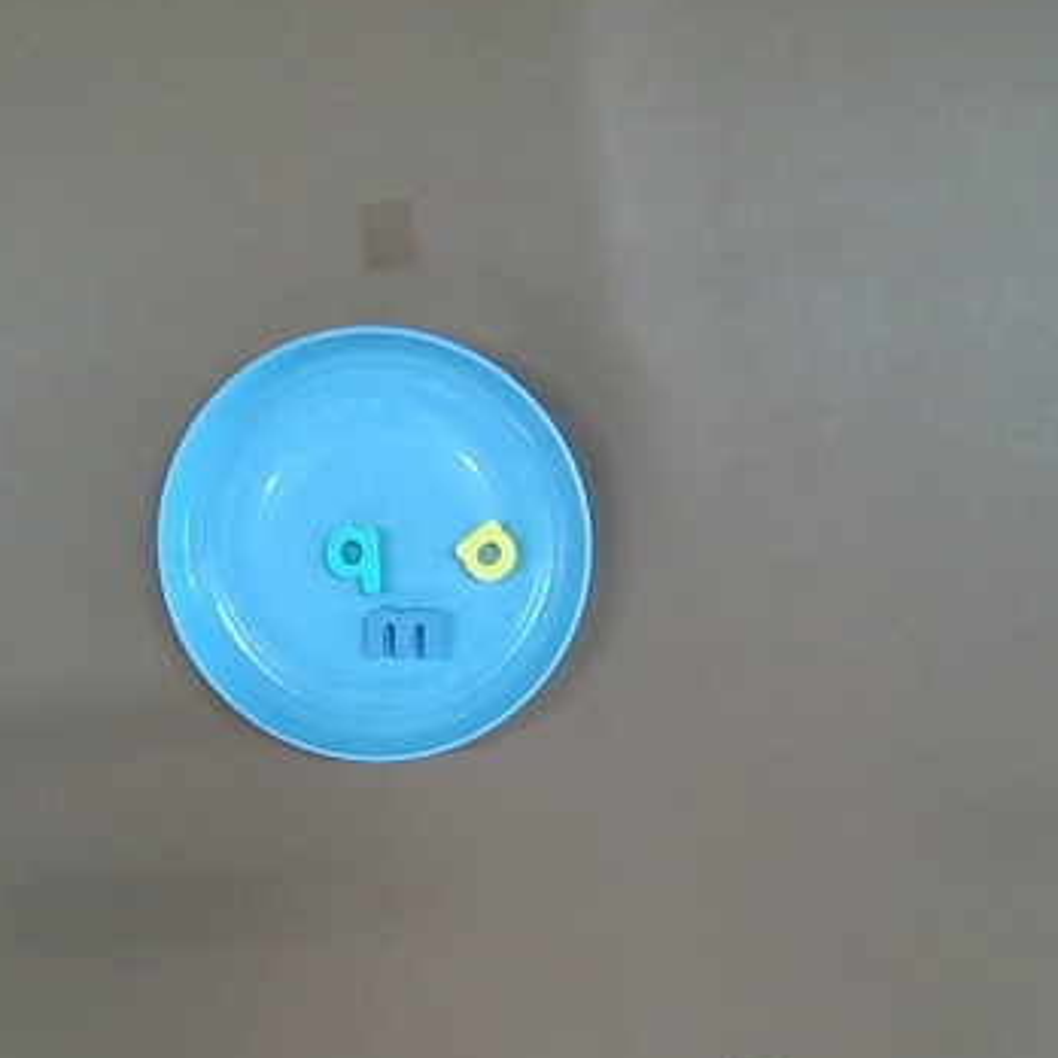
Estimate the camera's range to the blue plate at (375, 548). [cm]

55.2

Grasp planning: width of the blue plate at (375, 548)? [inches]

7.8

